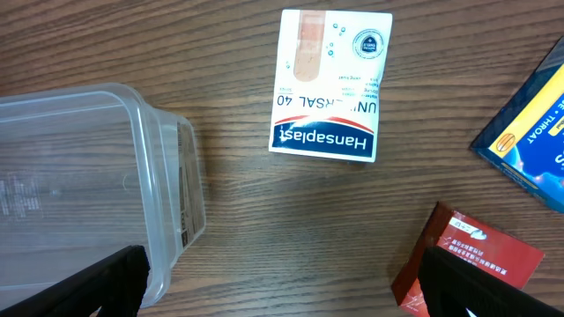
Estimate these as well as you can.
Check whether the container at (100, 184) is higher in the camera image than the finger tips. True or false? true
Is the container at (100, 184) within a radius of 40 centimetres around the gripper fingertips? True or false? true
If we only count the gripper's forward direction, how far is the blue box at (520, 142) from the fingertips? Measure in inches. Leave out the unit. 4.6
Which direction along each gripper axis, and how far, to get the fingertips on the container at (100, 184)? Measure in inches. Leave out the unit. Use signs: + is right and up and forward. (-6.8, -2.6, +6.5)
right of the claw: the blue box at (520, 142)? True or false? true
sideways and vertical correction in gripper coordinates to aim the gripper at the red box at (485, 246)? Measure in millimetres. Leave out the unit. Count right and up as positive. (+151, -76)
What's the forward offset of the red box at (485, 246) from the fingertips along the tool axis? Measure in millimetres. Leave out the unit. 92
